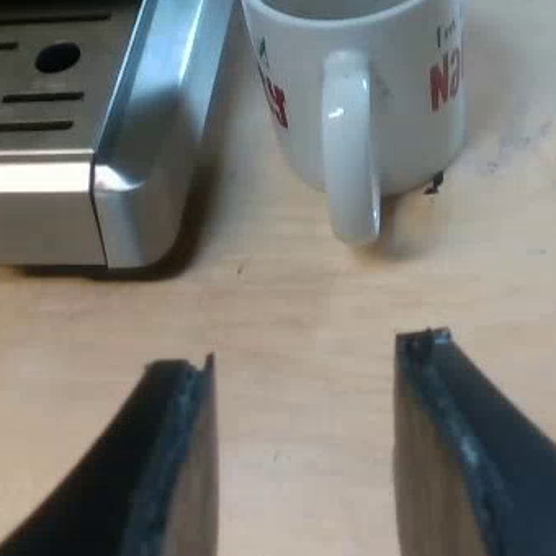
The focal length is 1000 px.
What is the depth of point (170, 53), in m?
0.403
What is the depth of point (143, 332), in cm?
38.1
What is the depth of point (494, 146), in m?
0.413
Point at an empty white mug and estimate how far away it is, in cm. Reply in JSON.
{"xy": [355, 28], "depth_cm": 33.6}
